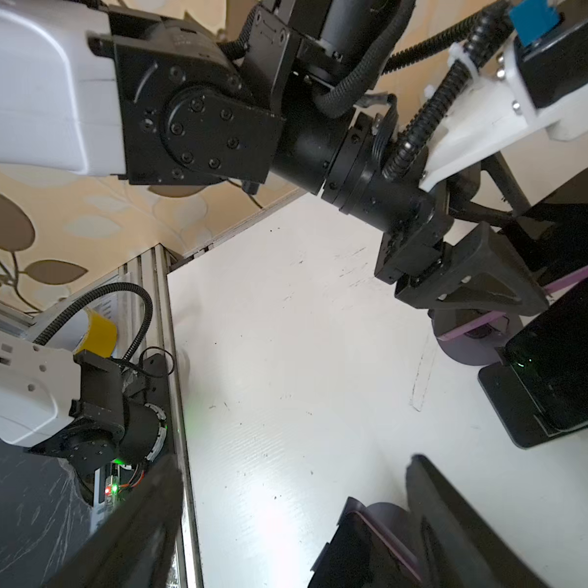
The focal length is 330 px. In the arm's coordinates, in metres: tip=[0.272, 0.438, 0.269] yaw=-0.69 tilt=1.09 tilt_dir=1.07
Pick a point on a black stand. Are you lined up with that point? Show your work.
Black stand: pixel (512, 415)
Going straight down, the gripper lands at: (386, 510)
Offset right in the image ≈ 0.120 m
Offset up in the image ≈ 0.067 m
Image right, in the arm's axes = (cos(yaw), sin(yaw)) = (cos(-0.69), sin(-0.69)) = (0.771, -0.637)
Image up, in the arm's axes = (-sin(yaw), cos(yaw)) = (0.637, 0.771)
Move = offset right * image right + offset up * image up = 0.120 * (0.771, -0.637) + 0.067 * (0.637, 0.771) = (0.135, -0.025) m
Target = tip + move = (0.272, 0.438) + (0.135, -0.025) = (0.407, 0.413) m
Distance to move = sqrt(0.135^2 + (-0.025)^2) = 0.137 m
Lined up (within 0.02 m)? 0.137 >= 0.02, so no
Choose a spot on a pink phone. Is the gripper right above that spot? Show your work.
Pink phone: pixel (571, 239)
Going straight down, the gripper lands at: (386, 510)
Offset right in the image ≈ 0.146 m
Offset up in the image ≈ 0.126 m
Image right, in the arm's axes = (cos(yaw), sin(yaw)) = (cos(-0.69), sin(-0.69)) = (0.771, -0.637)
Image up, in the arm's axes = (-sin(yaw), cos(yaw)) = (0.637, 0.771)
Move = offset right * image right + offset up * image up = 0.146 * (0.771, -0.637) + 0.126 * (0.637, 0.771) = (0.193, 0.004) m
Target = tip + move = (0.272, 0.438) + (0.193, 0.004) = (0.465, 0.442) m
Distance to move = sqrt(0.193^2 + 0.004^2) = 0.193 m
Lined up (within 0.02 m)? 0.193 >= 0.02, so no
